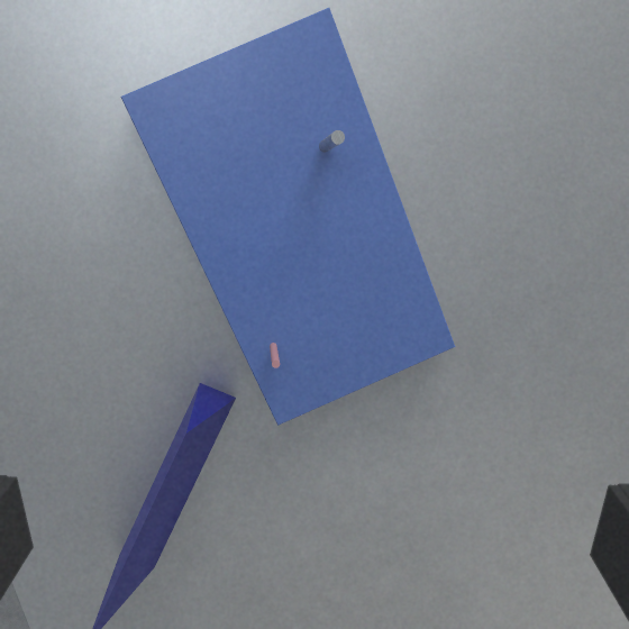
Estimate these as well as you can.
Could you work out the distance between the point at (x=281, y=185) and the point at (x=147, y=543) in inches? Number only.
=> 8.0
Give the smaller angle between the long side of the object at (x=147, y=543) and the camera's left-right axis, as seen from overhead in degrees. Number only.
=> 64
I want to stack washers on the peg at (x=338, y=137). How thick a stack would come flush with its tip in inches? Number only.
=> 1.8
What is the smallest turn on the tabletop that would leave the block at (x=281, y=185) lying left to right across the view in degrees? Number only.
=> 67
